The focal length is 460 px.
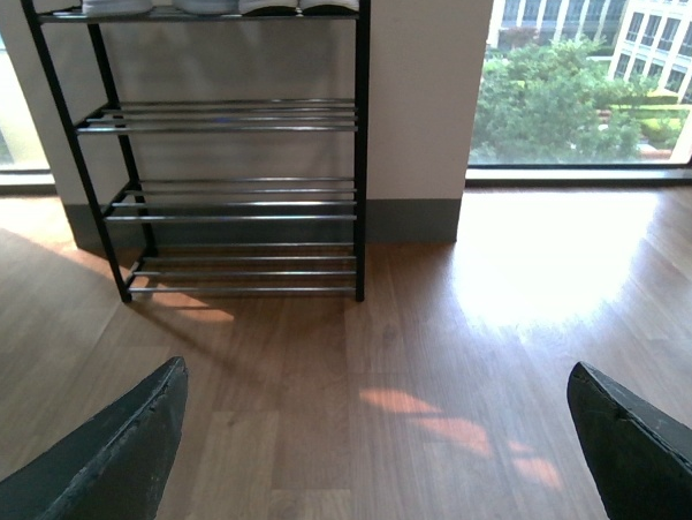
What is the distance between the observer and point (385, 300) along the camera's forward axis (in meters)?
0.953

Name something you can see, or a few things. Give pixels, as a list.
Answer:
- grey skirting (416,219)

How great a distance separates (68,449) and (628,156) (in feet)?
5.404

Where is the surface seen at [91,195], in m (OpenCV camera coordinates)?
(-0.479, -0.121, 0.855)

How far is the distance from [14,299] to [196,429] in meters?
0.567

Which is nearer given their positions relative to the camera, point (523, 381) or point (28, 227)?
point (523, 381)

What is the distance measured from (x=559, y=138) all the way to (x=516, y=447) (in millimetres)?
1026

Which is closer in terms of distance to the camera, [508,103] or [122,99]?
[122,99]

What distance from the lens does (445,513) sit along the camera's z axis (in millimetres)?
582

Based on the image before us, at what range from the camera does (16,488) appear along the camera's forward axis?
6.1 cm

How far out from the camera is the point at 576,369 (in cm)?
9.8

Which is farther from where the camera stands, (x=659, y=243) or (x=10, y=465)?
(x=659, y=243)

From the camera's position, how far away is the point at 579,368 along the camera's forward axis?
96 mm

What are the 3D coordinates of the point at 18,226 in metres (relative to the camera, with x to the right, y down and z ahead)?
(-0.886, -0.090, 1.224)

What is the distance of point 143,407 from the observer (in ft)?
0.258

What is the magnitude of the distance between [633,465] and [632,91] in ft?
5.021

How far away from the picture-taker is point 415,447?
0.662m

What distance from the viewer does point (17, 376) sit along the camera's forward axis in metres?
0.764
